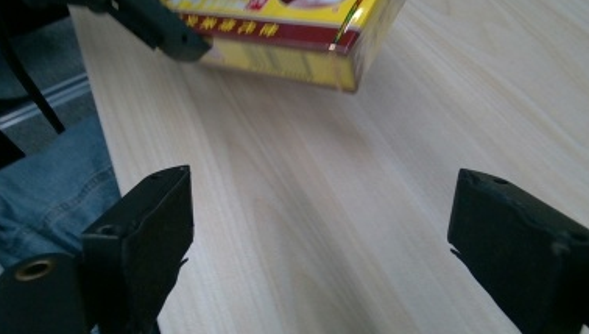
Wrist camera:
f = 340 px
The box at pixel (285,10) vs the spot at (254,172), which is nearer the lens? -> The box at pixel (285,10) is in front.
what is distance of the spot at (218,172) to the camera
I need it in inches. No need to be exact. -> 8 in.
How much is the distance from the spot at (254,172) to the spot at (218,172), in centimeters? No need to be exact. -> 2 cm
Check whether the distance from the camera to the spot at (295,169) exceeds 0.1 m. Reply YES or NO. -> YES
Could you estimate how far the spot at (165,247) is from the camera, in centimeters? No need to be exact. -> Estimated at 8 cm.
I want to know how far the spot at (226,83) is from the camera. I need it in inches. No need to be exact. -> 9 in.
